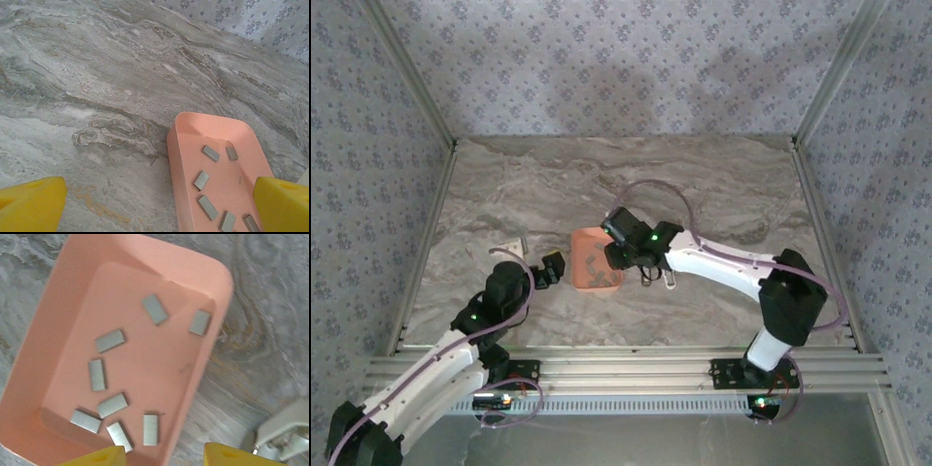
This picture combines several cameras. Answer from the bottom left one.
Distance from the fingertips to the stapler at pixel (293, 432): 8.6 cm.
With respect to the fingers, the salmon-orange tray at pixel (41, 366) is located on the left.
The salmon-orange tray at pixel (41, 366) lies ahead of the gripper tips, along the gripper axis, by 10.9 cm.
